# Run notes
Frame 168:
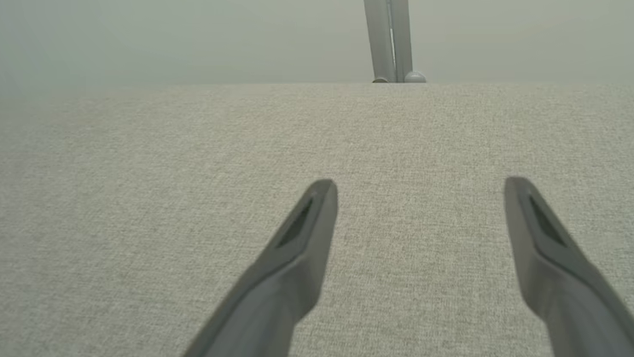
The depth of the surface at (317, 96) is 42.8 cm.
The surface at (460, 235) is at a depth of 23.4 cm.
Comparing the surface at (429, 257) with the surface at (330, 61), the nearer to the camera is the surface at (429, 257).
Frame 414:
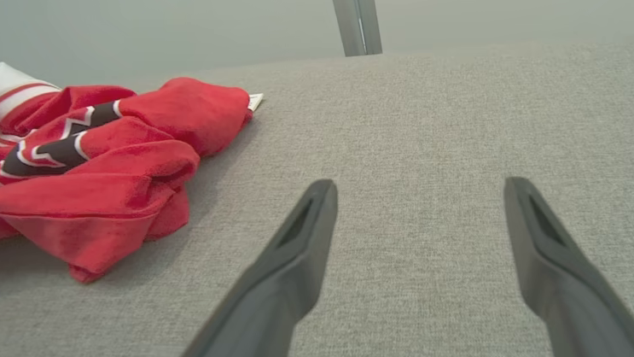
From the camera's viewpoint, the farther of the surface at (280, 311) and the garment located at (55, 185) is the garment located at (55, 185).
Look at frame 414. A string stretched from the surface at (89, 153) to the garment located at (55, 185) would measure 2.3 cm.
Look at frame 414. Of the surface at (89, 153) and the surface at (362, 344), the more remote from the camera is the surface at (89, 153).
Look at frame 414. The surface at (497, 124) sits 28.5 cm from the camera.
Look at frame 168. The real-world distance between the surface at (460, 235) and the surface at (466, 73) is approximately 54.5 cm.
